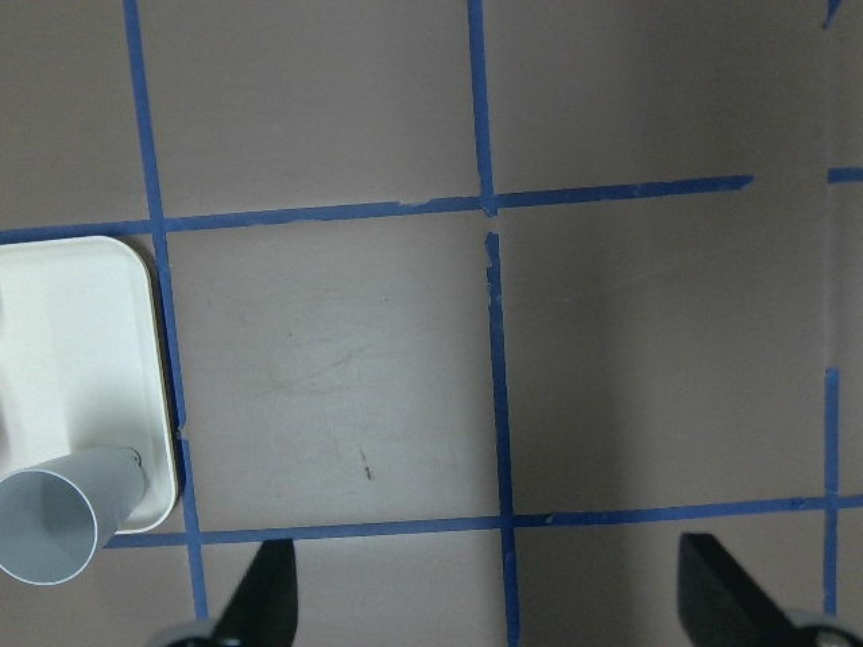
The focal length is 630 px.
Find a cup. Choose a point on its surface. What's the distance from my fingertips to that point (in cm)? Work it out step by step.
Where the fingertips would meet: at (483, 550), depth ≈ 16.0 cm
Cup: at (64, 504), depth ≈ 44.8 cm
Ahead = object depth − fingertip depth = 44.8 − 16.0 = 28.8 cm
Right of the fingertips ≈ -27.9 cm
Down from the fingertips ≈ 7.1 cm
Distance = √(ahead² + right² + down²) = √(28.8² + (-27.9)² + 7.1²) = 40.7 cm
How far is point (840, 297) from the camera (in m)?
0.445
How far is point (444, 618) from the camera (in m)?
0.482
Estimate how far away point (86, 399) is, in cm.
46.5
